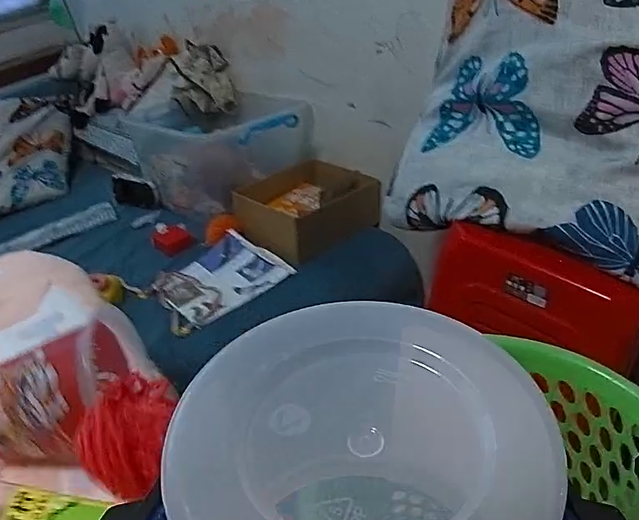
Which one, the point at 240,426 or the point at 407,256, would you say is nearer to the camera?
the point at 240,426

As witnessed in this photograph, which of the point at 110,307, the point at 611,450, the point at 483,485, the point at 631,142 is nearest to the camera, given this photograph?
the point at 483,485

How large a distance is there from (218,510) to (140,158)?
1360 mm

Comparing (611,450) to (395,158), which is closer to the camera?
(611,450)

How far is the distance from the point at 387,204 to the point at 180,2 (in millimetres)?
1078

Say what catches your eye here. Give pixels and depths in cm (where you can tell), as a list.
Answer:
- green basket [609,421]: 33.2 cm
- clear plastic tub [364,505]
- red snack cup [26,397]
- red pompom [124,441]

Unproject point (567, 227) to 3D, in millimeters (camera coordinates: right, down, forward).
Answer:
(288, -43, 550)

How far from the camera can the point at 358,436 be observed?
0.087 m

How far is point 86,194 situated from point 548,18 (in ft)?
4.513

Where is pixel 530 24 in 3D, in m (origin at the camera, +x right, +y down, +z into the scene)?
(0.273, -0.325, 0.597)

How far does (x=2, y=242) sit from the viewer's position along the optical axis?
127.1 centimetres

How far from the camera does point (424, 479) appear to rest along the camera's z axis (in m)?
0.079

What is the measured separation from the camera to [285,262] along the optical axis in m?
1.053

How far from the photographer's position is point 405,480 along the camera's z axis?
0.261ft

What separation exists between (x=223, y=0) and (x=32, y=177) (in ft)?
2.735

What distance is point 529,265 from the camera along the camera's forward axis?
572 mm

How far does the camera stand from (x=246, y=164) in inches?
44.74

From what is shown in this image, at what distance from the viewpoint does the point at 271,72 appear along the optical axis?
125.9 cm
